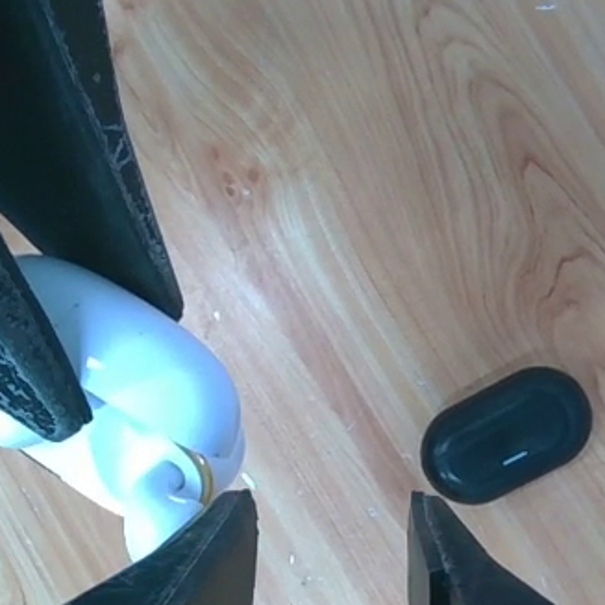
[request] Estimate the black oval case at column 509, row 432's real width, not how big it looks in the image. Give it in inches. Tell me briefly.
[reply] Just about 1.5 inches.
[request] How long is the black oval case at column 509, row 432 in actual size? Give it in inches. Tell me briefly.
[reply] About 2.6 inches, I think.
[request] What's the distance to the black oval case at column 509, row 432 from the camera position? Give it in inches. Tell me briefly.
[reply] That's 11.6 inches.
